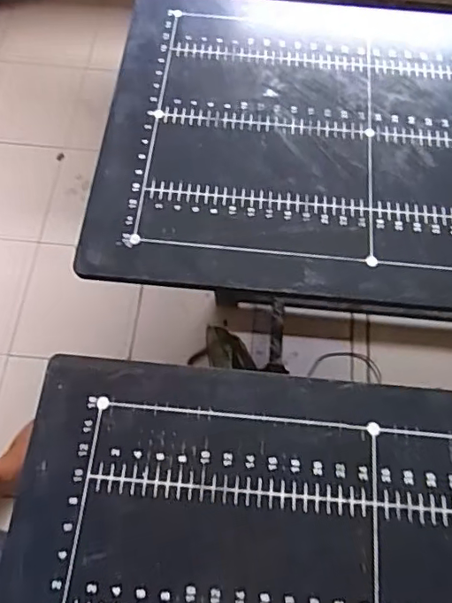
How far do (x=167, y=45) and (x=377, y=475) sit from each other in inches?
21.02

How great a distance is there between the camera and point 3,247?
5.055 feet

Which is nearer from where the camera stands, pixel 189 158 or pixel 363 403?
pixel 363 403

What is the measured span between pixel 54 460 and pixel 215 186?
0.306 m

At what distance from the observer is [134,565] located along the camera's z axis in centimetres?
48.1

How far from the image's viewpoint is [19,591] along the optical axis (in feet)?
1.560

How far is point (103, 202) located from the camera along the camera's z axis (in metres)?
0.557

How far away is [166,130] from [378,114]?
0.253 meters

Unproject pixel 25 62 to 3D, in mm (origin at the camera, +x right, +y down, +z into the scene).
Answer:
(-717, -852, 1753)

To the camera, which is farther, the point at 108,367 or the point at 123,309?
the point at 123,309

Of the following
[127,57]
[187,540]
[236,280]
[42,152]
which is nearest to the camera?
[187,540]

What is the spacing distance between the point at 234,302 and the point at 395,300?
2.918ft

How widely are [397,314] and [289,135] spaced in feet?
3.000

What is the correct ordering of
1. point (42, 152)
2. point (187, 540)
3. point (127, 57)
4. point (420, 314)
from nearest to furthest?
point (187, 540) → point (127, 57) → point (420, 314) → point (42, 152)

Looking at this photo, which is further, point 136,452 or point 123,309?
point 123,309

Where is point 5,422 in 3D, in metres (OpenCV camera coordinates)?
(-0.537, 0.281, 1.372)

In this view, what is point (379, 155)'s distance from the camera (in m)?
0.573

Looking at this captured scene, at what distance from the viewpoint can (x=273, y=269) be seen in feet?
1.764

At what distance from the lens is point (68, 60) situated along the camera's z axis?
5.672ft

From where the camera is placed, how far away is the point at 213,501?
0.490 m

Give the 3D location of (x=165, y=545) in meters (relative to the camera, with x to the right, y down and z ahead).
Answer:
(-0.049, 0.197, 0.483)

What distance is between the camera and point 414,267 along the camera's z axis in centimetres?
54.0

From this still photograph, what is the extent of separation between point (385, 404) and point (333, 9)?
0.492m
